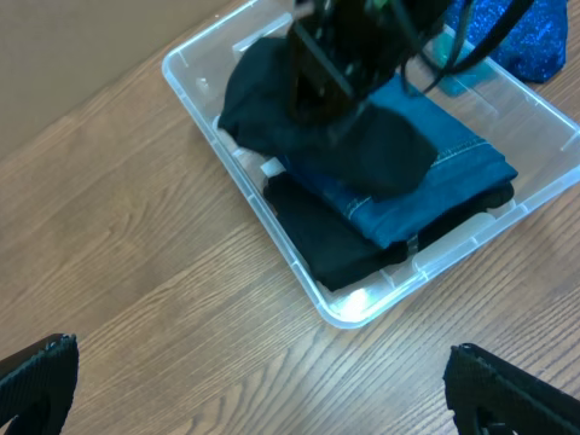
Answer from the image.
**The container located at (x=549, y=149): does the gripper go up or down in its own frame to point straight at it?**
For pointing at the container located at (x=549, y=149), the required vertical shift in the end effector's frame is down.

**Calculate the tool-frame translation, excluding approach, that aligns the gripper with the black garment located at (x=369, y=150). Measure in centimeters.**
Aligning the claw with the black garment located at (x=369, y=150) in the gripper's own frame takes 9.0 centimeters right and 2.4 centimeters down.

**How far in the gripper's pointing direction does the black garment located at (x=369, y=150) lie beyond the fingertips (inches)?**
Around 10.2 inches to go.

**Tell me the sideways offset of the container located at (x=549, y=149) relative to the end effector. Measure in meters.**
0.267 meters right, roughly.

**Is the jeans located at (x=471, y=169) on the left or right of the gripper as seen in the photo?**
Right, no doubt.

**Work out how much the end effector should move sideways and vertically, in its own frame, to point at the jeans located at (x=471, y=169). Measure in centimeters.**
The in-plane displacement from the gripper axis to the jeans located at (x=471, y=169) amounts to 20.3 centimeters right and 5.4 centimeters down.

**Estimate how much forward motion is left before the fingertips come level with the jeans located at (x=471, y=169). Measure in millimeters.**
Approx. 296 millimeters.

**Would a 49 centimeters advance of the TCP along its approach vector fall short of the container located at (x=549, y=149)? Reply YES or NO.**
NO.

